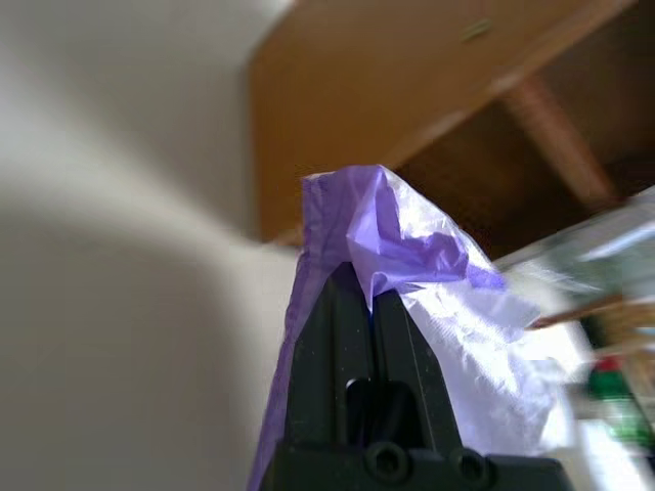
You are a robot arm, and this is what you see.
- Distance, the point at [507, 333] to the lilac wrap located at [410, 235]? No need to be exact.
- 0.06 meters
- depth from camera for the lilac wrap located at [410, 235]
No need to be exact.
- Depth: 0.11 meters.
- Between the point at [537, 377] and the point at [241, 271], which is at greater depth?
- The more distant is the point at [241, 271].
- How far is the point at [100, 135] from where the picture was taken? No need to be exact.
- 0.19 meters from the camera.
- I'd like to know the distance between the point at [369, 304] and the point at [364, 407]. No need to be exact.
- Approximately 0.02 meters.
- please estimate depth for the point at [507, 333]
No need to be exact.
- Maybe 0.14 meters.
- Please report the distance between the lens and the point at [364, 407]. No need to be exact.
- Maybe 0.07 meters.
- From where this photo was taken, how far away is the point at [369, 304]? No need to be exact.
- It's roughly 0.09 meters from the lens.
